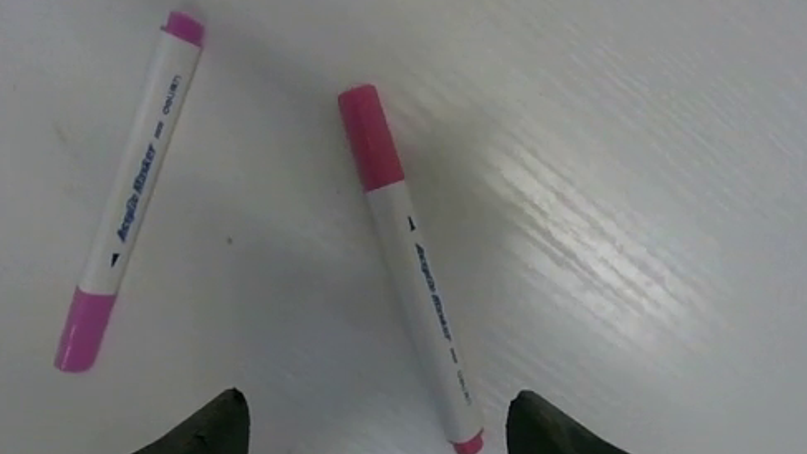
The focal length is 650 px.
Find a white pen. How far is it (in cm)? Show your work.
Location: (176, 53)
Edge pixels: (70, 371), (188, 17)
Apparent size = √((188 − 70)² + (371 − 17)²) = 373 px
True size ≈ 12.1 cm
Depth = focal length × true size / apparent size = 650 × 12.1 / 373 = 21.1 cm
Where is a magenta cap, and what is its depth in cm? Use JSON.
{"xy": [88, 312], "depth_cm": 21.4}
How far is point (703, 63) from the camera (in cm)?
19.0
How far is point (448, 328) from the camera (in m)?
0.21
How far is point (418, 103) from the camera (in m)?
0.20
